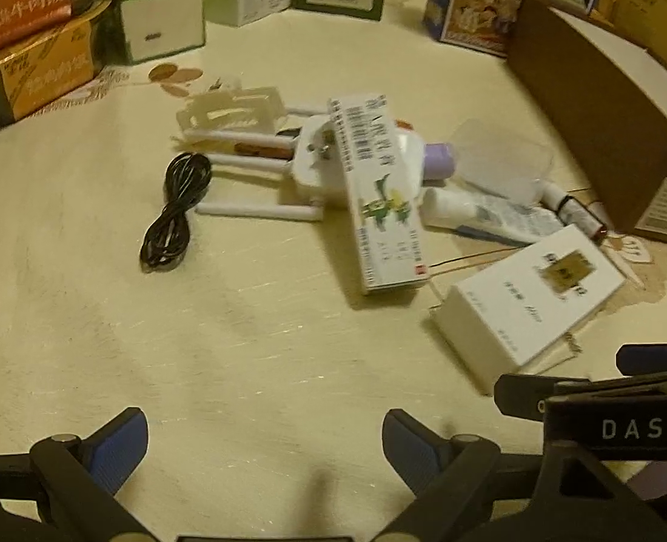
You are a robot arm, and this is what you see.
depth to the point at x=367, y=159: 27 cm
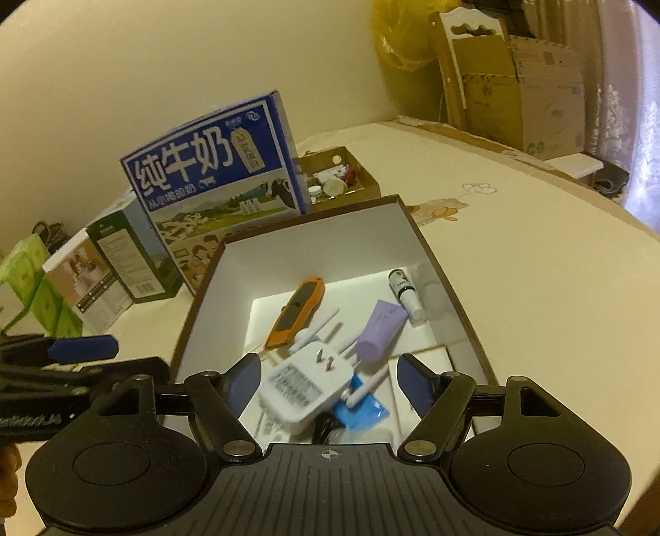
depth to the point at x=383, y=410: 29 cm
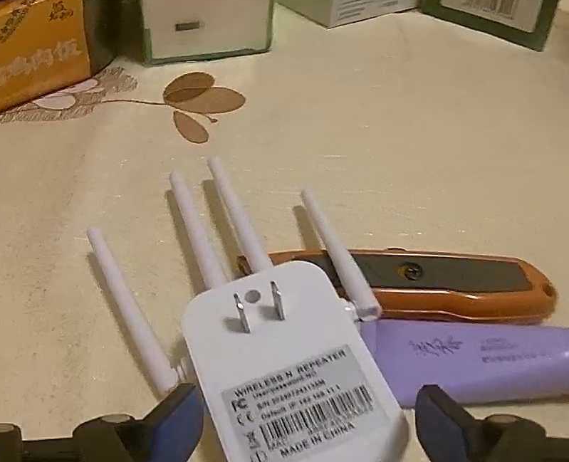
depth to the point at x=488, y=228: 28 cm
